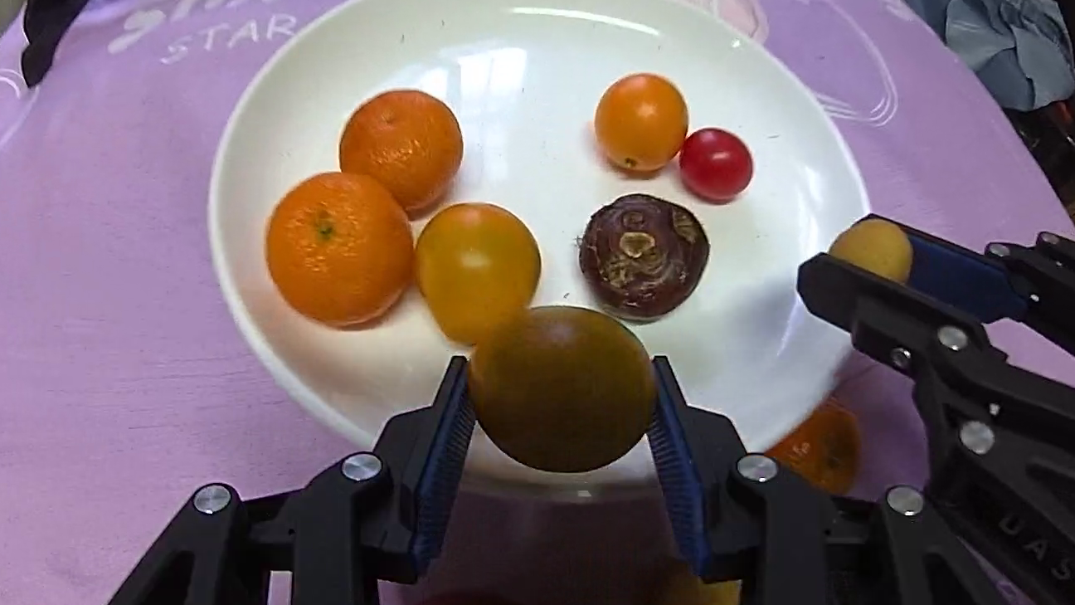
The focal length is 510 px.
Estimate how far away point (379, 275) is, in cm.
14.0
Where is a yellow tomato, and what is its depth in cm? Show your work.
Location: (476, 270)
Endpoints: (433, 317), (517, 218)
Size in the image = sqrt((517 - 433)^2 + (317 - 218)^2) = 130 px
Actual size: about 3.8 cm
Distance = focal length * actual size / size in the image = 510 * 3.8 / 130 = 14.9 cm
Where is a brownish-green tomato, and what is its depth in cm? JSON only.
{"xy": [563, 387], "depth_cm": 9.5}
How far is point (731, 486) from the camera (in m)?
0.075
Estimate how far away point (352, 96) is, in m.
0.207
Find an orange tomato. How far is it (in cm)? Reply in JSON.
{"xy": [639, 122], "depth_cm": 18.8}
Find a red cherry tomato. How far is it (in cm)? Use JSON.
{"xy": [715, 163], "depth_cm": 19.2}
